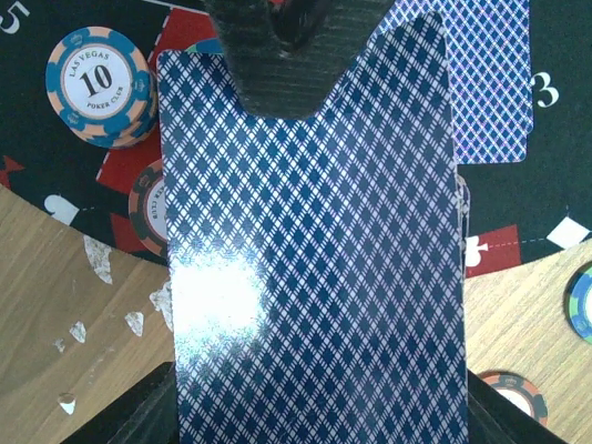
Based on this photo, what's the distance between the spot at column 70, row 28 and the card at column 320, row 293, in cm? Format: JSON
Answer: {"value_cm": 17.0}
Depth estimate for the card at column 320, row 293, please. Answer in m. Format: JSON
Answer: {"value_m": 0.078}
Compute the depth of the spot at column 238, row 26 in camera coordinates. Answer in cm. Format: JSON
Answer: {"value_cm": 6.4}
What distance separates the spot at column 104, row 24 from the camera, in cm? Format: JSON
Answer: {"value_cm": 18.0}
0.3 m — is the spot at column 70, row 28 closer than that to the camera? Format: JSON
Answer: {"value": true}
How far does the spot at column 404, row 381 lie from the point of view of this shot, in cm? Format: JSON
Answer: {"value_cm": 7.7}
